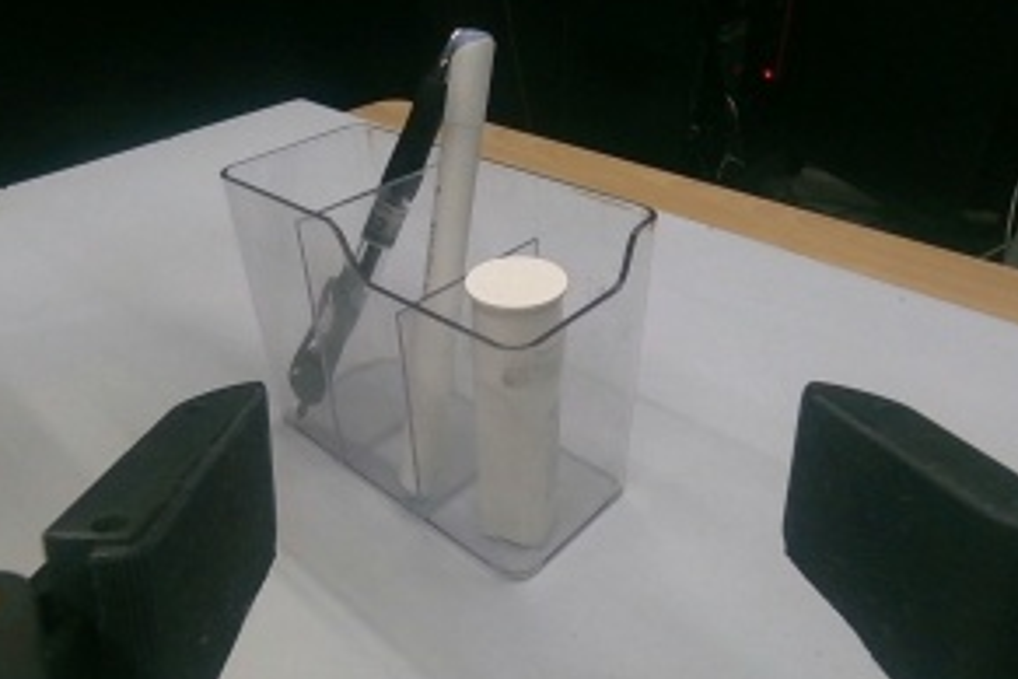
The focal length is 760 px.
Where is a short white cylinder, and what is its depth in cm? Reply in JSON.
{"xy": [515, 285], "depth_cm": 19.4}
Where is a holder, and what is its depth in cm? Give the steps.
Pixel: (393, 421)
Endpoints: (254, 296), (629, 407)
Size in pixels = √((629 - 254)² + (407 - 296)²) = 391 px
True size ≈ 13.0 cm
Distance from the camera = focal length × true size / size in pixels = 760 × 13.0 / 391 = 25.3 cm
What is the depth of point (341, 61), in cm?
130.9
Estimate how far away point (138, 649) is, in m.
0.063
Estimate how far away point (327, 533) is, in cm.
25.0
